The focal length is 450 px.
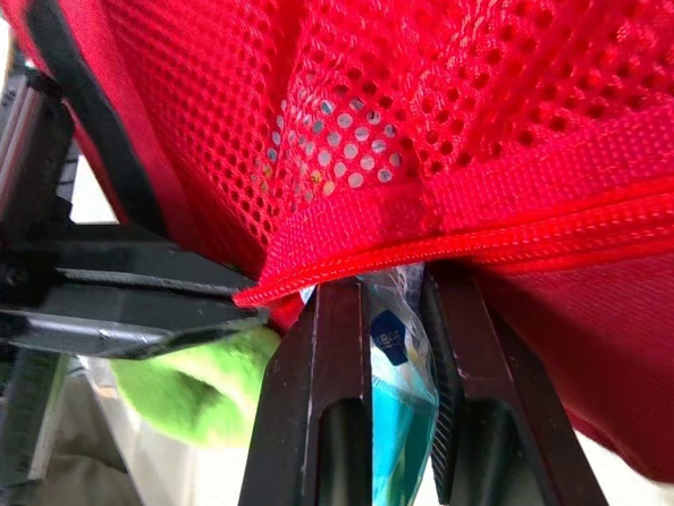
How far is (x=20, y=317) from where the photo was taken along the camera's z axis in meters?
0.112

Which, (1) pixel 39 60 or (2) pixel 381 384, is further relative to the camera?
(1) pixel 39 60

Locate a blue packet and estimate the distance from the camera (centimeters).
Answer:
(394, 430), 7.9 centimeters

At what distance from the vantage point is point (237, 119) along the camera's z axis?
0.367ft

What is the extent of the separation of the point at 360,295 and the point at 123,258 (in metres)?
0.068

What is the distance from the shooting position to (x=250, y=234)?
0.394 feet

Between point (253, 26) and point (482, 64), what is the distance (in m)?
0.054

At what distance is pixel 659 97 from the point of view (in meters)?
0.062

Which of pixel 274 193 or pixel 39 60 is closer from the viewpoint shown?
pixel 274 193

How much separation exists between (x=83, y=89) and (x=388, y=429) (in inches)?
5.28

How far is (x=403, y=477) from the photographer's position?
0.080 metres

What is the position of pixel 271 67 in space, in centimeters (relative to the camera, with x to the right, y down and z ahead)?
(-1.5, -4.2, 10.0)

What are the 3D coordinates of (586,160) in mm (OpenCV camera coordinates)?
(37, -14, 66)

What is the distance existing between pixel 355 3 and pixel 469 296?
0.058 m

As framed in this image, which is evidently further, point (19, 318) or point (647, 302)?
point (19, 318)

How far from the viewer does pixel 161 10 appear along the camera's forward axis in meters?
0.117

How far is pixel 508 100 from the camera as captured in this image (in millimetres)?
72

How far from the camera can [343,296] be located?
75 mm
